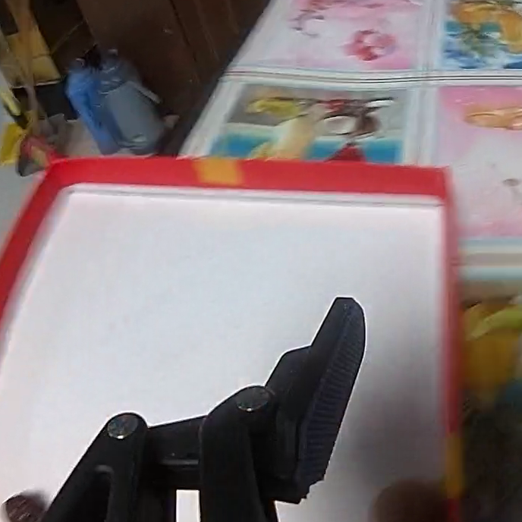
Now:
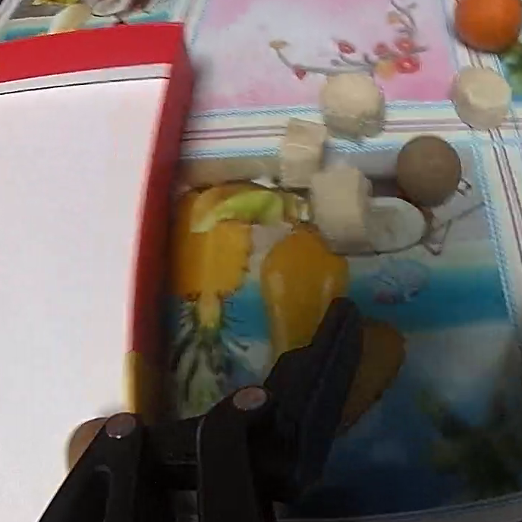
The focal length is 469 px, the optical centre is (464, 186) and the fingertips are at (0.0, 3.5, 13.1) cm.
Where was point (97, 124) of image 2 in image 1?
[372, 245]
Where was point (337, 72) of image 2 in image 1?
out of view
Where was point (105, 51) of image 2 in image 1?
[369, 181]
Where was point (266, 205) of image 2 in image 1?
out of view
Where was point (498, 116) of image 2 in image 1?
out of view
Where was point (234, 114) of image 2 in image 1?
[487, 243]
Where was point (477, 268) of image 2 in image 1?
out of view
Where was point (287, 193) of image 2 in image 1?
out of view
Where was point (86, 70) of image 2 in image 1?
[348, 194]
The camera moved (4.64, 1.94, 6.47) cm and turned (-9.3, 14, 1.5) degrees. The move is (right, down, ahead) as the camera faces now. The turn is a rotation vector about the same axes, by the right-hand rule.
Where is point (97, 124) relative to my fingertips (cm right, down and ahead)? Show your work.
In image 1: (372, 245)
Lens distortion: too large to triangulate
Depth ≈ 14.8 cm
Right of the camera ≈ -15.1 cm
Down from the camera ≈ -2.6 cm
From the fingertips = (right, down, depth) − fingertips = (-15.1, -2.6, 14.8) − (0.0, 3.5, 13.1) = (-15.1, -6.1, 1.7) cm
Between the fingers? no
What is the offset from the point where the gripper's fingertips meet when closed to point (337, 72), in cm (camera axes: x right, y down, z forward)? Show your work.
In image 1: out of view, so can't triangulate
Depth ≈ 19.4 cm
Right of the camera ≈ -5.5 cm
Down from the camera ≈ -5.0 cm
From the fingertips = (right, down, depth) − fingertips = (-5.5, -5.0, 19.4) − (0.0, 3.5, 13.1) = (-5.5, -8.5, 6.3) cm
Between the fingers? no
